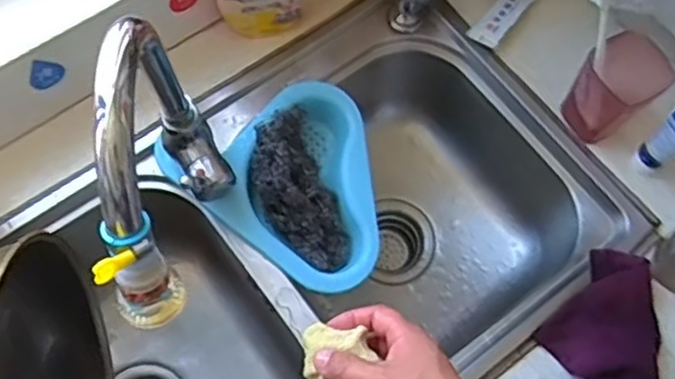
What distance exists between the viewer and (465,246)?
2.897 feet

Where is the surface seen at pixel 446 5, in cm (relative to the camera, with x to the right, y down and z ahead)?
(12.9, -21.8, 82.1)

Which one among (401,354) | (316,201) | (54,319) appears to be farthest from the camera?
(316,201)

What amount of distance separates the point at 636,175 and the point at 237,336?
495 mm

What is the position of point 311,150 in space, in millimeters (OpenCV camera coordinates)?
(-30, -45, 798)

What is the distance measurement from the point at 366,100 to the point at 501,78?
7.32 inches

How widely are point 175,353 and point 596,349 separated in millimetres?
484

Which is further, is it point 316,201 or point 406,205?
point 406,205

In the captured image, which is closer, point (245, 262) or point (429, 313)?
point (245, 262)

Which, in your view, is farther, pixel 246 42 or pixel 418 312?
pixel 418 312

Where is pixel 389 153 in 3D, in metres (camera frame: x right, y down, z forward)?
(0.068, -0.047, 0.910)

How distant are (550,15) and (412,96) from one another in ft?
0.633

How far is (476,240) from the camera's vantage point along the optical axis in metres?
0.887

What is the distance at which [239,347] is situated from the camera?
2.754 feet

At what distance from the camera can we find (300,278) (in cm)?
69.9

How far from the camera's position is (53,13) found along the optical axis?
28.61 inches

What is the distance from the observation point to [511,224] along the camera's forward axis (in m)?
0.869

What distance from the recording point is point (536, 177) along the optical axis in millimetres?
789

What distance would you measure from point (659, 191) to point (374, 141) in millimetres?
351

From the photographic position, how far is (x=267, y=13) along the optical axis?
0.749m

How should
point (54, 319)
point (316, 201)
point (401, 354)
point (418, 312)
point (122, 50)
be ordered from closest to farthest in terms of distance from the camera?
1. point (122, 50)
2. point (401, 354)
3. point (54, 319)
4. point (316, 201)
5. point (418, 312)

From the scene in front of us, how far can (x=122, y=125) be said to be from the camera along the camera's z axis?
1.346 feet

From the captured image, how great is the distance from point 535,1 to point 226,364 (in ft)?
1.896
